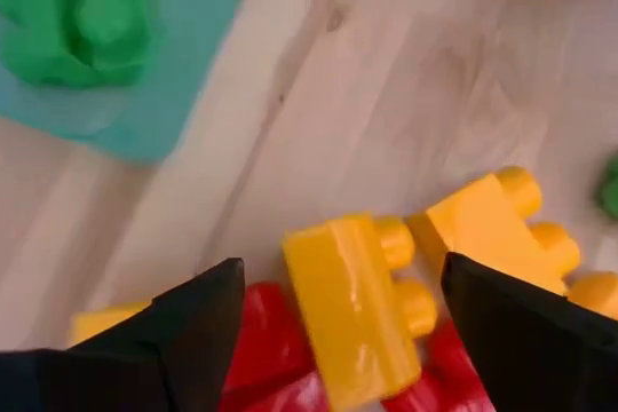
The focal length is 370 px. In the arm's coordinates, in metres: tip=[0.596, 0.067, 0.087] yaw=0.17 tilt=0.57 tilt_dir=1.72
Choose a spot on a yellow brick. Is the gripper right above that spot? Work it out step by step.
Yellow brick: pixel (355, 307)
Going straight down, the gripper lands at: (332, 274)
Gap right in the image: about 0.008 m
Gap up in the image: about -0.012 m
Image right, in the arm's axes = (cos(yaw), sin(yaw)) = (cos(0.17), sin(0.17)) = (0.986, 0.169)
Image up, in the arm's axes = (-sin(yaw), cos(yaw)) = (-0.169, 0.986)
Move = gap right * image right + gap up * image up = 0.008 * (0.986, 0.169) + (-0.012) * (-0.169, 0.986) = (0.010, -0.010) m
Target = tip + move = (0.596, 0.067) + (0.010, -0.010) = (0.606, 0.057) m
Distance to move = sqrt(0.010^2 + (-0.010)^2) = 0.014 m
Lined up (within 0.02 m)? 0.014 < 0.02, so yes
